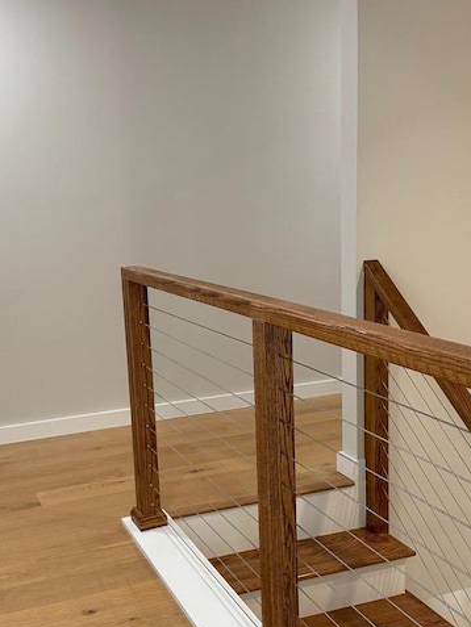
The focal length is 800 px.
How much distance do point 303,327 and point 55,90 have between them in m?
2.57

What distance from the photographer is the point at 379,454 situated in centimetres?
286

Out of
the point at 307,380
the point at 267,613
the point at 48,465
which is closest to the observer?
the point at 267,613

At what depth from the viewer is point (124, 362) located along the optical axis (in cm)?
394

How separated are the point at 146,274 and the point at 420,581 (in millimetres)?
1621

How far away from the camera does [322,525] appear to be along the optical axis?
297 centimetres

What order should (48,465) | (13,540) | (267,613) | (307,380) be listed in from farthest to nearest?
(307,380)
(48,465)
(13,540)
(267,613)

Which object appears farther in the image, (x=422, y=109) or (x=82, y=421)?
(x=82, y=421)

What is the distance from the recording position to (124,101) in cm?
381

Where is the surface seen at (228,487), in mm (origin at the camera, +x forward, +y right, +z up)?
(3090, -28, -677)

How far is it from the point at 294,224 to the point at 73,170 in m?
1.16

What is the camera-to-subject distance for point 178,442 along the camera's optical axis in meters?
3.74

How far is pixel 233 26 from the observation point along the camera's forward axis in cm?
396

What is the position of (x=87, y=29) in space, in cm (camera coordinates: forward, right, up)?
(370, -67, 128)

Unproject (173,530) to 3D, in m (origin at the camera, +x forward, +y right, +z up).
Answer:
(2.67, -0.21, -0.73)

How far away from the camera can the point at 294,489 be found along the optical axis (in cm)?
169

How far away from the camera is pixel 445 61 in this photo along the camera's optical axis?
116 inches

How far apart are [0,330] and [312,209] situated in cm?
170

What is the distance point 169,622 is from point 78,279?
6.68ft

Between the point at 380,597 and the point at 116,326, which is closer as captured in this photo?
the point at 380,597

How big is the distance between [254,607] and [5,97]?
7.95 feet

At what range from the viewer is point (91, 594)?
2327mm

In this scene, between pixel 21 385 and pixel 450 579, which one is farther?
pixel 21 385
